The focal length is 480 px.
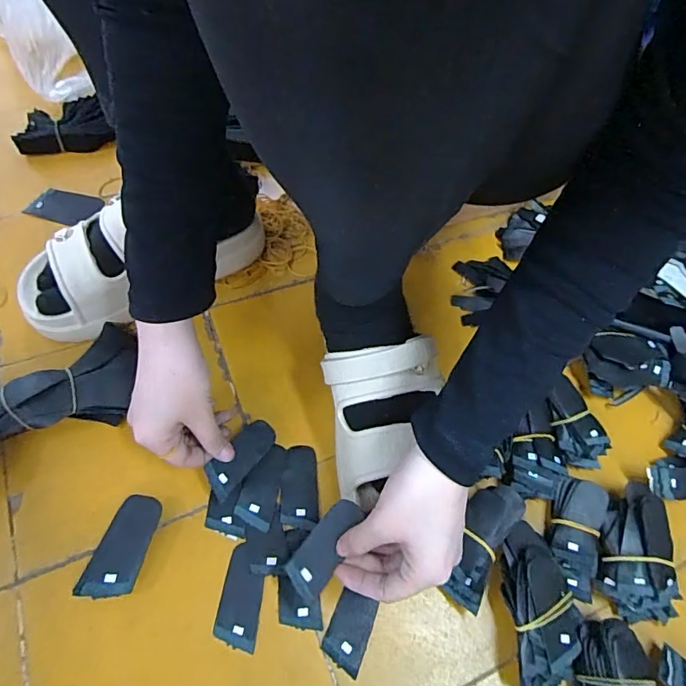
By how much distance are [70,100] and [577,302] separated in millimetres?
685

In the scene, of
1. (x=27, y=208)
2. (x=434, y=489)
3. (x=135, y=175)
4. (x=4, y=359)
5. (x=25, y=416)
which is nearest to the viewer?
(x=434, y=489)

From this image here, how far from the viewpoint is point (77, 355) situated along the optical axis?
45.7 centimetres

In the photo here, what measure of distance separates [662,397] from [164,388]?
1.565 feet

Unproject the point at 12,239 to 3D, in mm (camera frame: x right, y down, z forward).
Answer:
(-367, -115, 533)

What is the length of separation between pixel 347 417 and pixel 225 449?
105 millimetres

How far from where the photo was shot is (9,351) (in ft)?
1.521

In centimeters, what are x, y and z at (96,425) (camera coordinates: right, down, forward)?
(-22.2, 7.5, 43.3)

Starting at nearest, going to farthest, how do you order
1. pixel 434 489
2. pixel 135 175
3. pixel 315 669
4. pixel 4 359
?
pixel 434 489
pixel 135 175
pixel 315 669
pixel 4 359

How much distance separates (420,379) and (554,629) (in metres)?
0.212

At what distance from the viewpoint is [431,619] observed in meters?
0.384

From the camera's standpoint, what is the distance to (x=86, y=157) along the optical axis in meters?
0.614

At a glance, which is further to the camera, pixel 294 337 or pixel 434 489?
pixel 294 337

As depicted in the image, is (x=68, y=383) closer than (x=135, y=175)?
No

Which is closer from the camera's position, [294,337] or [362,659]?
[362,659]

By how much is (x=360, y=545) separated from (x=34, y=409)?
29.6 cm

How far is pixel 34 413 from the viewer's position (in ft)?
1.334

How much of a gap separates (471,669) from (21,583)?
0.351 metres

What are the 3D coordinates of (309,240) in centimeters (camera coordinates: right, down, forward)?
(-3.9, -12.1, 57.0)

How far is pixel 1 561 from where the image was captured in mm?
374

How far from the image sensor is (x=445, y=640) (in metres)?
0.377

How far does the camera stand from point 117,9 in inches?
11.27

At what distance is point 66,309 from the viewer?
443 mm
